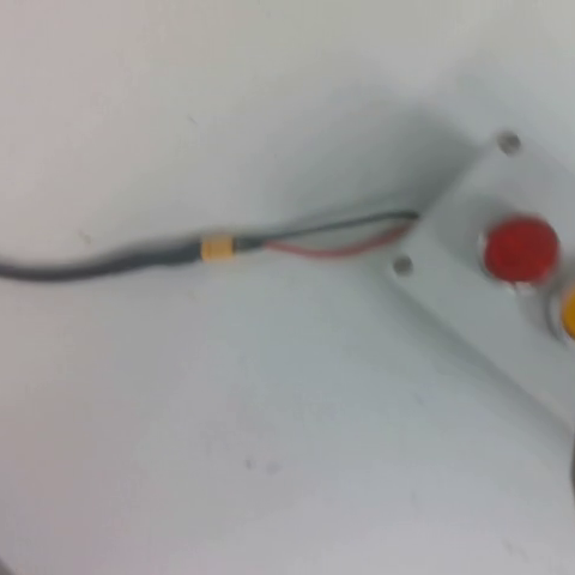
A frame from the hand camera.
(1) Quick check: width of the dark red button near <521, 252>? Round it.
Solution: 1in
